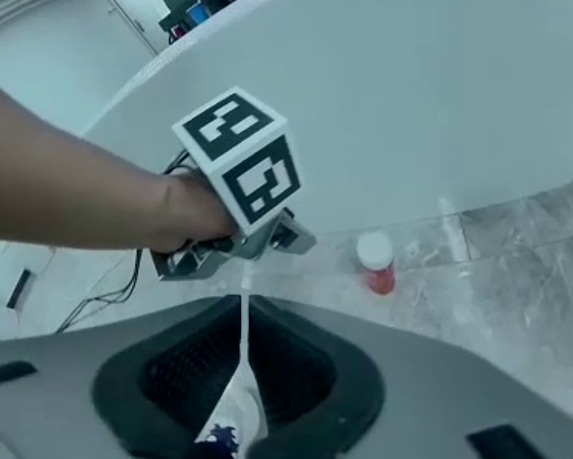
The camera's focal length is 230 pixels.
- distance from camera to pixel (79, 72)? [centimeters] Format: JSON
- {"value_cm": 204.1}
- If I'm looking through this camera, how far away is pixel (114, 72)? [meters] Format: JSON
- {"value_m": 2.579}
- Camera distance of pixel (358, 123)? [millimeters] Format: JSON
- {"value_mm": 343}
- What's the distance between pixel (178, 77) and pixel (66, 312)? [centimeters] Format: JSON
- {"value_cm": 147.4}
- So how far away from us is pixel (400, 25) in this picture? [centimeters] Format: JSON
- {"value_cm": 20.6}
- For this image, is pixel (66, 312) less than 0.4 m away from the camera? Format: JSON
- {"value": false}
